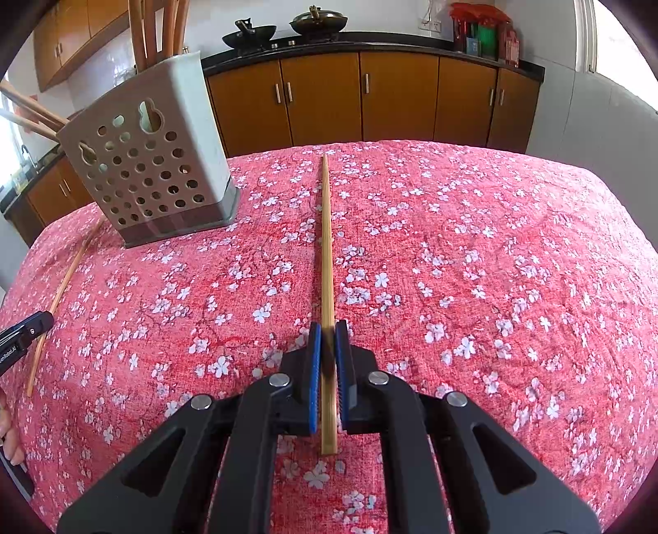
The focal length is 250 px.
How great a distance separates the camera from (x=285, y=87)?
3.370 ft

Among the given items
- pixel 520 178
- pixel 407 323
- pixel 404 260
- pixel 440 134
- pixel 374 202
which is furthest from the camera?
pixel 440 134

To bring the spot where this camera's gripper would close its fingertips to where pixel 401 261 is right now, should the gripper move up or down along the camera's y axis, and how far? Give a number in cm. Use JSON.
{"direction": "up", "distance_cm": 4.1}

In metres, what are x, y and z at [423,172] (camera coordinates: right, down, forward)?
(0.100, -0.099, 0.240)

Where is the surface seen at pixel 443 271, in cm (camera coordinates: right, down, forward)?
(7.6, 0.3, 15.6)

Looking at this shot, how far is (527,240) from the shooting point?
0.169 m

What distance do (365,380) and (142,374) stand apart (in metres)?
0.139

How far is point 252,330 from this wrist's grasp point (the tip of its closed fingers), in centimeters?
4.6

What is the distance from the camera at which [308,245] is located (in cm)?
17.8

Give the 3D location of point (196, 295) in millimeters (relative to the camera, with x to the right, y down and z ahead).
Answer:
(-90, 20, 156)

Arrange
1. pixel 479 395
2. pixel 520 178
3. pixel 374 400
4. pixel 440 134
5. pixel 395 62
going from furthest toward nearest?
pixel 440 134 > pixel 395 62 > pixel 520 178 > pixel 479 395 > pixel 374 400

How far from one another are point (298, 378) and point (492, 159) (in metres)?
0.351

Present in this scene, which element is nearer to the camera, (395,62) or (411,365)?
(411,365)

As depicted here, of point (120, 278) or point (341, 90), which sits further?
point (341, 90)

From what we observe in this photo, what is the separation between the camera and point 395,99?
1091 millimetres

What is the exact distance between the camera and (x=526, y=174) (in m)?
0.245

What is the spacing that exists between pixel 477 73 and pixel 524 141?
0.626 m

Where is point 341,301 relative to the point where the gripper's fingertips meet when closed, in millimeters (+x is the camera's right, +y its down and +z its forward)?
(6, -17, 18)

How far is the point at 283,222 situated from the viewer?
19.8 cm

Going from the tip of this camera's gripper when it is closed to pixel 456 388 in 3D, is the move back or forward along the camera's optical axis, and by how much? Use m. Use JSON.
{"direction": "back", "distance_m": 0.023}

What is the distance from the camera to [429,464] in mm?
41

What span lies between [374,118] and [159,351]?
55.19 inches

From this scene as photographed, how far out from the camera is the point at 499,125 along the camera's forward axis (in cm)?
113.0

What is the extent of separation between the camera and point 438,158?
0.860ft

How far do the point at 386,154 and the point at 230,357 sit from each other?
0.844ft

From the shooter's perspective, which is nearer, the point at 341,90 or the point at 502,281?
the point at 502,281

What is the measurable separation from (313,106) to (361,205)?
1.207 metres
